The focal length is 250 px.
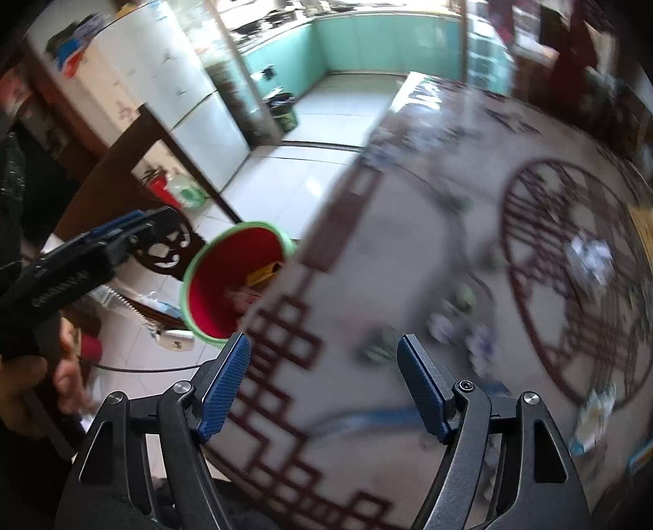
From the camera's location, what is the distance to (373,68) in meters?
1.985

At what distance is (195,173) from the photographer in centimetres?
53.3

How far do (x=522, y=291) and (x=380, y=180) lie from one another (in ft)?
0.808

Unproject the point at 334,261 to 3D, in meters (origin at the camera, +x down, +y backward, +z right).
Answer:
(-0.007, -0.301, 0.016)

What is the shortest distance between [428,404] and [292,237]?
1258mm

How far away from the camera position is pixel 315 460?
0.204 metres

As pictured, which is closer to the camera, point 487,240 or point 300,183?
point 487,240

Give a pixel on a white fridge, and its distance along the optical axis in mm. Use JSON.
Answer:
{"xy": [171, 81], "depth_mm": 939}

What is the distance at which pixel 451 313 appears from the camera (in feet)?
0.786

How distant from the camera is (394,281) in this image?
272 mm

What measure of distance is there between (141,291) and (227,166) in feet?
3.604

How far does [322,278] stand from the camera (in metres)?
0.295

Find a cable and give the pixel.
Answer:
(143, 369)

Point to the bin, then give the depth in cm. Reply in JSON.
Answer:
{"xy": [228, 281], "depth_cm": 55.6}

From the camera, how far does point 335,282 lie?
0.948 feet

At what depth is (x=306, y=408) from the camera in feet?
0.764

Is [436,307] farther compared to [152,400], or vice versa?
[436,307]

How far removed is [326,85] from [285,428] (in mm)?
2797

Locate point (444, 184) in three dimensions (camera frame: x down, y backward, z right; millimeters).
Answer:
(-119, -313, 174)

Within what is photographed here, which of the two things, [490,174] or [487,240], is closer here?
[487,240]

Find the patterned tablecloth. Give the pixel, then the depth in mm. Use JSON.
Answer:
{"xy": [387, 244], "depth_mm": 293}
